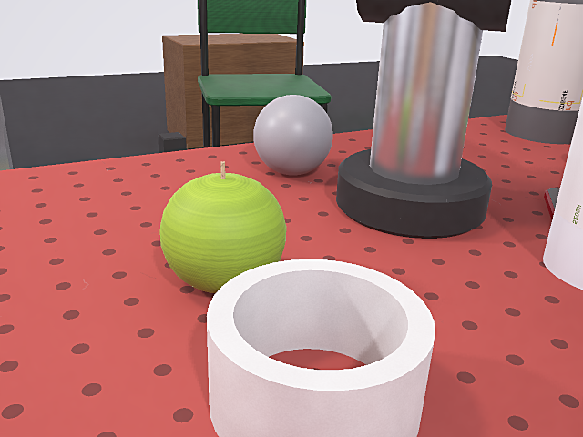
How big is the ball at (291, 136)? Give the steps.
Actual size ≈ 7.1 cm
Opposite edges: (265, 163), (321, 107)
Size in the image = sqrt((321 - 265)^2 + (163 - 107)^2) = 79 px
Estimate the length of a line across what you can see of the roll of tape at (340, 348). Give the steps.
Actual size ≈ 9.1 cm
Opposite edges: (208, 348), (432, 348)
Size in the image = 432 - 208 = 224 px
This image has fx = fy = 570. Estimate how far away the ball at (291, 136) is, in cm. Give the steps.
Distance = focal length * actual size / size in the image = 570 * 7.1 / 79 = 51.2 cm
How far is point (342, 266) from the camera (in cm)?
28.9
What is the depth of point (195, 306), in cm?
33.8
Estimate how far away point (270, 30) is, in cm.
224.2
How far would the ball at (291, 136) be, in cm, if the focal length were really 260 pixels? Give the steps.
Distance = focal length * actual size / size in the image = 260 * 7.1 / 79 = 23.4 cm
